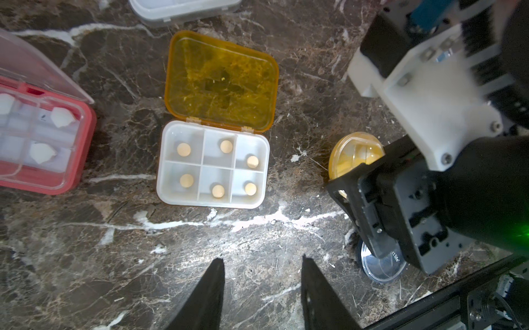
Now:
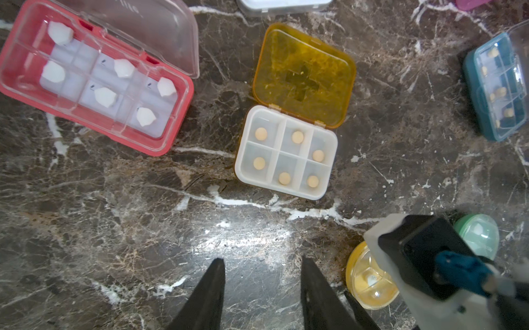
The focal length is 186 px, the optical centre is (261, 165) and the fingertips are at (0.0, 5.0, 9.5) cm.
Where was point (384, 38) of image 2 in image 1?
[309, 31]
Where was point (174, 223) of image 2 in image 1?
[101, 259]
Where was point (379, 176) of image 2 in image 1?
[323, 171]
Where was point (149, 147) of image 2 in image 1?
[48, 186]
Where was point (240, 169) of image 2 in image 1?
[161, 192]
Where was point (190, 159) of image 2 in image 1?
[108, 188]
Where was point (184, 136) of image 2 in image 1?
[97, 165]
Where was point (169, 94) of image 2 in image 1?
[67, 124]
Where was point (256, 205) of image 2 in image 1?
[192, 223]
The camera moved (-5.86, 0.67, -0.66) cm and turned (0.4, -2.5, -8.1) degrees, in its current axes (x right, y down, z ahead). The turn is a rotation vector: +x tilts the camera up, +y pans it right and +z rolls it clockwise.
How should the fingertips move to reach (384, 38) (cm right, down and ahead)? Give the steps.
Same point in image 1: (309, 31)
Lens distortion: small
Without the rotation = (309, 31) rotated by (-0.4, 2.5, 8.1) degrees = (336, 40)
Shift in x = 336 - 384 = -48 px
Pixels from centre = 336 - 261 = 75 px
Depth = (focal length * move right - pixels from centre * move ahead) / shift = (186 * (-5.86) - 75 * (-0.66)) / (-48) = (-1089.96 - (-49.5)) / (-48) = -1040.46 / (-48) = 21.7 cm
Right of the camera ~ 14.4 cm
Down from the camera ~ -13.9 cm
Offset = (right, down, depth) - fingertips = (14.4, -13.9, 21.7) - (0.0, 5.0, 9.5) = (14.4, -18.9, 12.2) cm
Between the fingers? no
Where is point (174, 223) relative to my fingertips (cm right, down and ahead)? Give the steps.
Same point in image 1: (101, 259)
Lens distortion: small
Without the rotation = (101, 259) rotated by (-0.4, 2.5, 8.1) degrees = (103, 235)
Shift in x = 103 - 174 = -71 px
Pixels from centre = 103 - 261 = -158 px
Depth = (focal length * move right - pixels from centre * move ahead) / shift = (186 * (-5.86) - (-158) * (-0.66)) / (-71) = (-1089.96 - 104.28) / (-71) = -1194.24 / (-71) = 16.8 cm
Right of the camera ~ -7.9 cm
Down from the camera ~ 4.9 cm
Offset = (right, down, depth) - fingertips = (-7.9, 4.9, 16.8) - (0.0, 5.0, 9.5) = (-7.9, -0.1, 7.3) cm
Between the fingers? no
